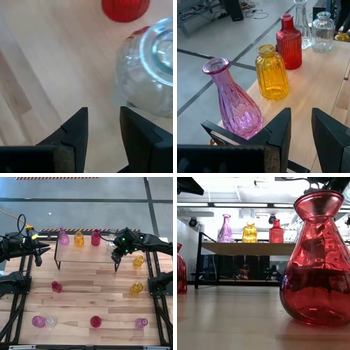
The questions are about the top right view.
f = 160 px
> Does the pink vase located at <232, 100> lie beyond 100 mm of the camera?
yes
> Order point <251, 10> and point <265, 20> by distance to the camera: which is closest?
point <265, 20>
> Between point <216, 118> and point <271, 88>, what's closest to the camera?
point <271, 88>
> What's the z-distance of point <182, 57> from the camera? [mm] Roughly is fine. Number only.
2804
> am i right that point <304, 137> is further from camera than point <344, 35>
no
